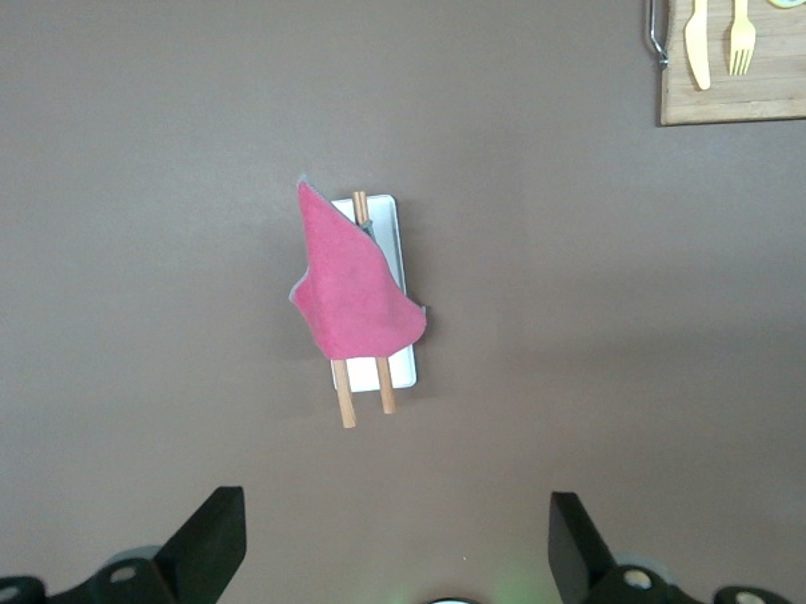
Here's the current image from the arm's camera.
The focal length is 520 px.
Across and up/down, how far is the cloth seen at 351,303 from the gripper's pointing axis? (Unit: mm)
Left: 71 mm, up: 53 mm
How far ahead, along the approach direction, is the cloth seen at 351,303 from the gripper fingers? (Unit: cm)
Approximately 36.8 cm
